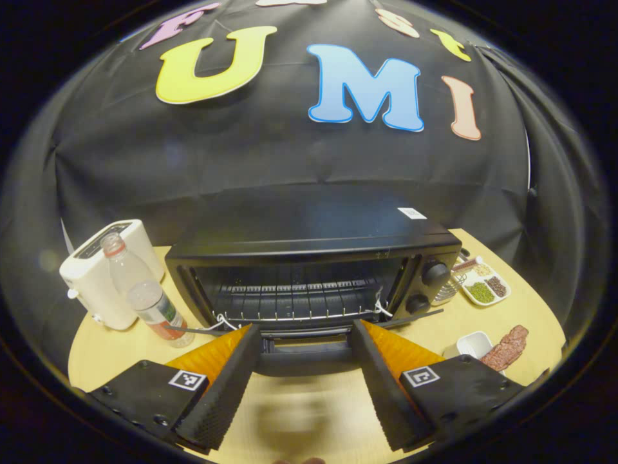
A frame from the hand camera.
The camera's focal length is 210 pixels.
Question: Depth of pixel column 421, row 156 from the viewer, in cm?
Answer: 51.9 cm

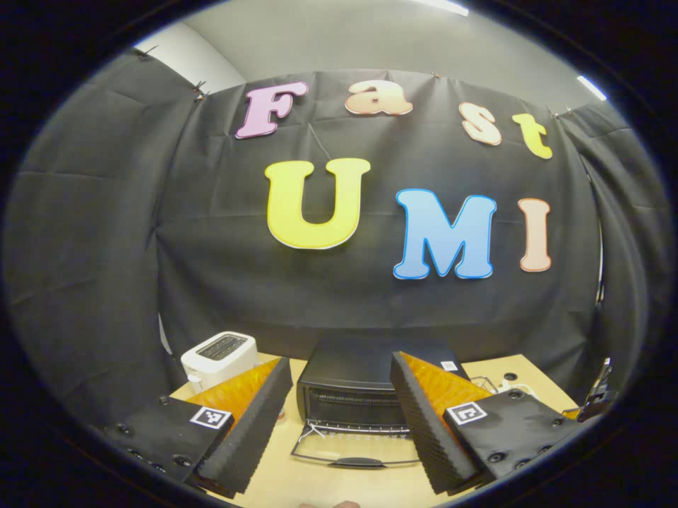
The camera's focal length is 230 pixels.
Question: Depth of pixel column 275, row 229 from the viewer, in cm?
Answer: 71.9 cm

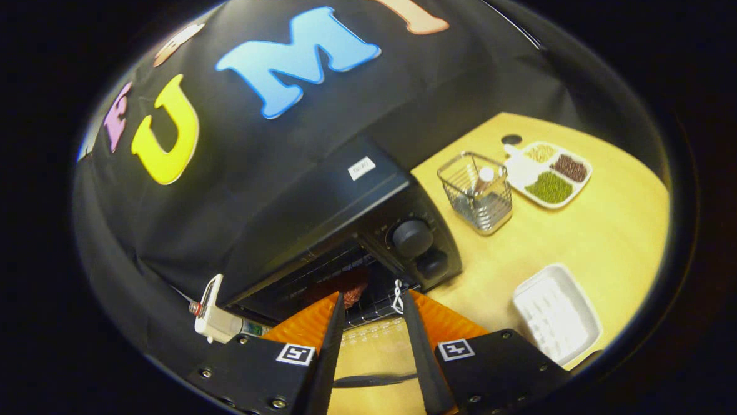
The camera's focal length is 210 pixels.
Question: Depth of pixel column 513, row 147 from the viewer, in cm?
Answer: 33.3 cm

